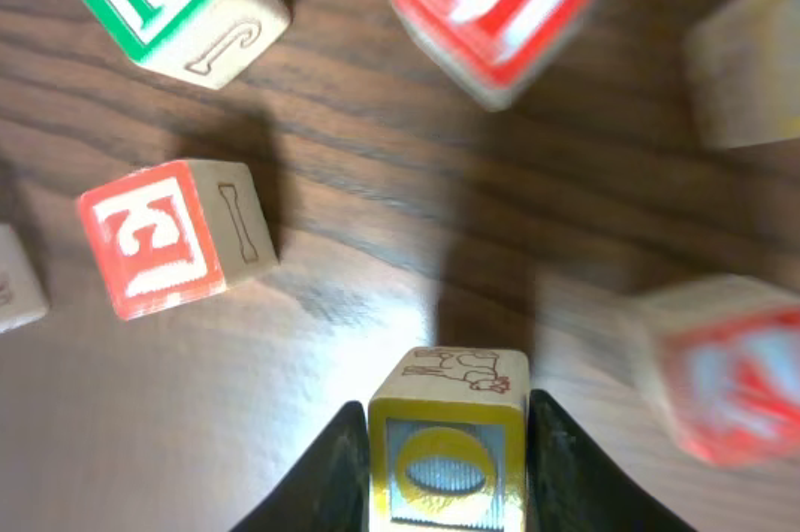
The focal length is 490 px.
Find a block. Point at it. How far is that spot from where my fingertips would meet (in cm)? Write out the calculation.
Where the fingertips would meet: at (433, 438), depth: about 9.5 cm
Block: at (175, 224), depth: about 10.8 cm
Ahead = object depth - fingertip depth = 10.8 - 9.5 = 1.3 cm
Right of the fingertips: about -5.8 cm
Down from the fingertips: about -4.3 cm
Straight-line distance = sqrt(ahead^2 + right^2 + down^2) = sqrt(1.3^2 + (-5.8)^2 + (-4.3)^2) = 7.3 cm
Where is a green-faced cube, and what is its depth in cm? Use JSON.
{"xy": [192, 36], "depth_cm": 10.5}
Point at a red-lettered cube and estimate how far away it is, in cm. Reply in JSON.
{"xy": [740, 380], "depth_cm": 9.8}
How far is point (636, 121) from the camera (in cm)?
12.1
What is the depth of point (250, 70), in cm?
13.1
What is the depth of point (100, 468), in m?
0.158
